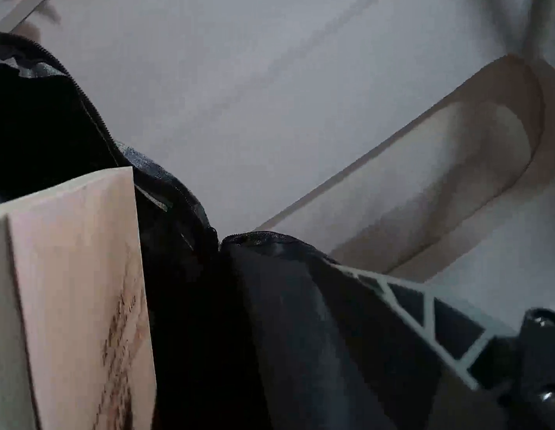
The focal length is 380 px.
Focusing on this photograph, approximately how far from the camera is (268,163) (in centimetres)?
156.2

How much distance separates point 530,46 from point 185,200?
189.0 cm

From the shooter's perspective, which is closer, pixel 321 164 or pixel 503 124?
pixel 321 164

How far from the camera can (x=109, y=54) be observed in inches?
54.72

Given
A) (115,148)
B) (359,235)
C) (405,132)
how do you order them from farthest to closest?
(359,235) > (405,132) > (115,148)

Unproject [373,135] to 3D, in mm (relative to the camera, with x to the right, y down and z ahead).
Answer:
(398, -316, 1600)

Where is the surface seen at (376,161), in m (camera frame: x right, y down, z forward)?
(0.476, -0.249, 1.881)

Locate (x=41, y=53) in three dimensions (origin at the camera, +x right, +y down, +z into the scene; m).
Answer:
(-0.124, -0.085, 0.172)

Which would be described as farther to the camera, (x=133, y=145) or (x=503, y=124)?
(x=503, y=124)

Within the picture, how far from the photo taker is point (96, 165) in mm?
220

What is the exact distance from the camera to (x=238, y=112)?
1440 millimetres

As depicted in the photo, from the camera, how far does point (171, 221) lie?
0.266m

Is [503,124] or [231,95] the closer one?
[231,95]

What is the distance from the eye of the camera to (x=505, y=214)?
201.3 centimetres

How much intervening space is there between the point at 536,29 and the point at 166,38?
1579 mm

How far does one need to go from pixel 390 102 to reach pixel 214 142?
72.0 cm

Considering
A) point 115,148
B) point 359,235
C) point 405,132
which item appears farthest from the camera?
point 359,235

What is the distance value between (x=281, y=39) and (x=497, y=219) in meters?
1.409

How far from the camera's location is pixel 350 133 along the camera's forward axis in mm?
1573

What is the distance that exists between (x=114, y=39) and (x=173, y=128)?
452mm

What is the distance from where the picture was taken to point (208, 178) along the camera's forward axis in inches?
60.77

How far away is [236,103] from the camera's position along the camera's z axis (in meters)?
1.422

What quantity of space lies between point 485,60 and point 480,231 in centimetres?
86.4
